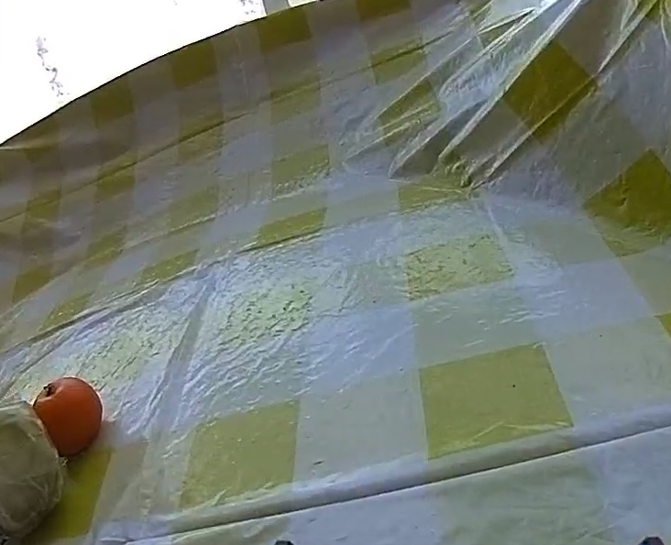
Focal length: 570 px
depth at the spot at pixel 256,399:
27.2 centimetres
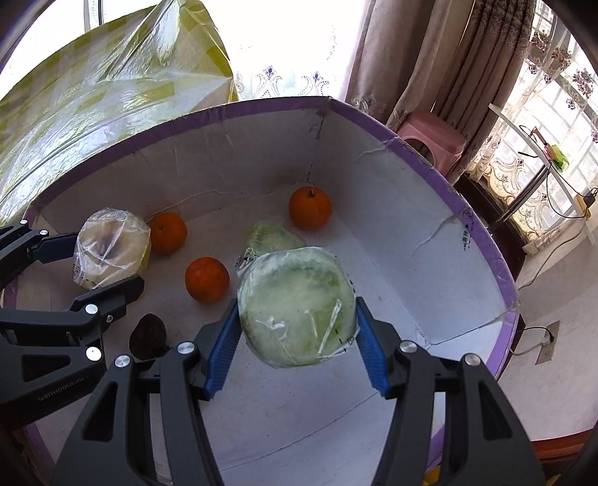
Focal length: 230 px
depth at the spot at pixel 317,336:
9.6 centimetres
